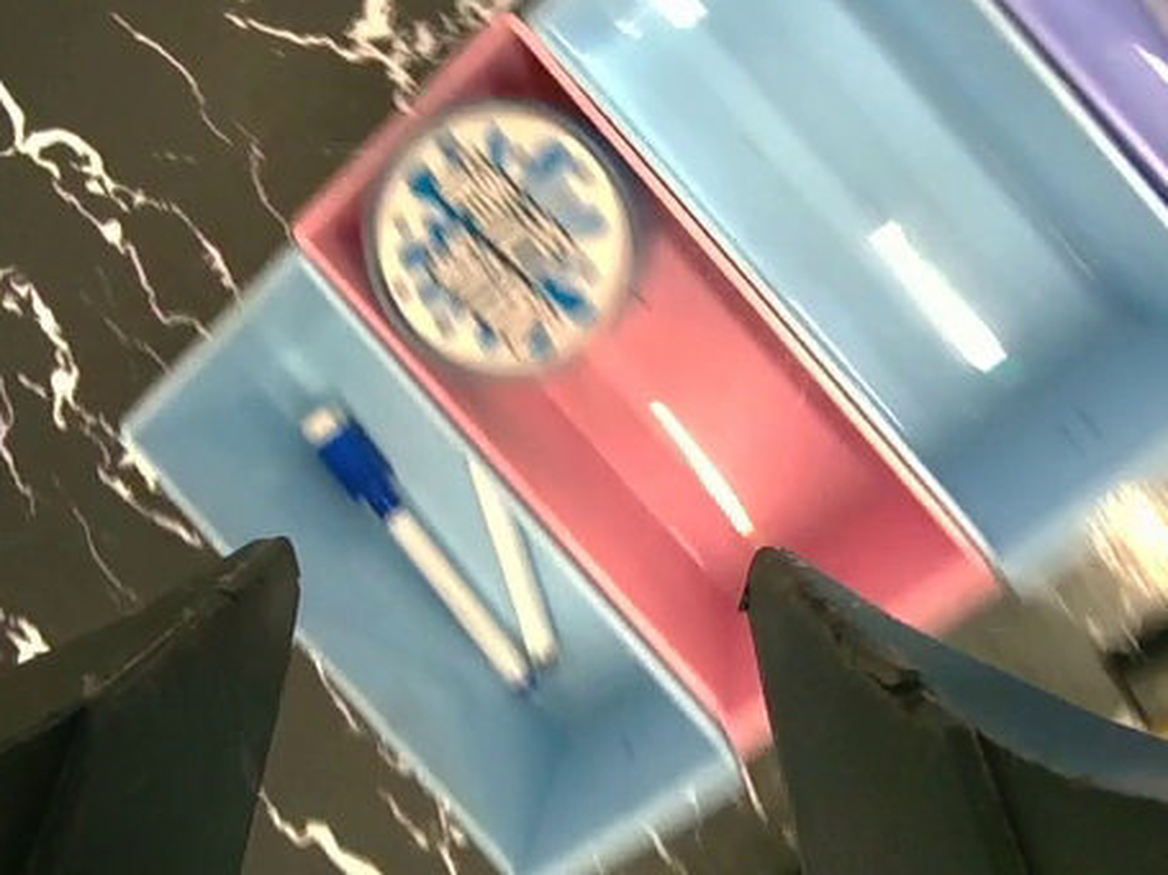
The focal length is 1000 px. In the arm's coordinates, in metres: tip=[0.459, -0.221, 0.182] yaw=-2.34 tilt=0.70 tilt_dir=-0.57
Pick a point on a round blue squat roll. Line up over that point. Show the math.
Round blue squat roll: at (499, 224)
Spot straight below the gripper: (619, 401)
Offset right in the picture ≈ -0.022 m
Offset up in the picture ≈ 0.052 m
Picture right, in the arm's axes = (cos(yaw), sin(yaw)) = (cos(-2.34), sin(-2.34)) = (-0.696, -0.718)
Picture up, in the arm's axes = (-sin(yaw), cos(yaw)) = (0.718, -0.696)
Move = offset right * picture right + offset up * picture up = -0.022 * (-0.696, -0.718) + 0.052 * (0.718, -0.696) = (0.053, -0.020) m
Goal = tip + move = (0.459, -0.221) + (0.053, -0.020) = (0.512, -0.241) m
Length of the move = sqrt(0.053^2 + (-0.020)^2) = 0.057 m
Lined up before the move (within 0.02 m)? 0.057 >= 0.02, so no
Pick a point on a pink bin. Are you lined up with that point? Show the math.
Pink bin: at (694, 442)
Spot straight below the gripper: (619, 401)
Offset right in the picture ≈ 0.024 m
Offset up in the picture ≈ -0.012 m
Picture right, in the arm's axes = (cos(yaw), sin(yaw)) = (cos(-2.34), sin(-2.34)) = (-0.696, -0.718)
Picture up, in the arm's axes = (-sin(yaw), cos(yaw)) = (0.718, -0.696)
Move = offset right * picture right + offset up * picture up = 0.024 * (-0.696, -0.718) + (-0.012) * (0.718, -0.696) = (-0.025, -0.009) m
Goal = tip + move = (0.459, -0.221) + (-0.025, -0.009) = (0.434, -0.230) m
Length of the move = sqrt((-0.025)^2 + (-0.009)^2) = 0.027 m
Lined up (within 0.02 m)? 0.027 >= 0.02, so no
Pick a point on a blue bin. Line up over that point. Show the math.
Blue bin: at (563, 776)
Spot straight below the gripper: (619, 401)
Offset right in the picture ≈ -0.012 m
Offset up in the picture ≈ -0.110 m
Picture right, in the arm's axes = (cos(yaw), sin(yaw)) = (cos(-2.34), sin(-2.34)) = (-0.696, -0.718)
Picture up, in the arm's axes = (-sin(yaw), cos(yaw)) = (0.718, -0.696)
Move = offset right * picture right + offset up * picture up = -0.012 * (-0.696, -0.718) + (-0.110) * (0.718, -0.696) = (-0.071, 0.085) m
Goal = tip + move = (0.459, -0.221) + (-0.071, 0.085) = (0.388, -0.136) m
Length of the move = sqrt((-0.071)^2 + 0.085^2) = 0.111 m
Lined up before the move (within 0.02 m)? 0.111 >= 0.02, so no
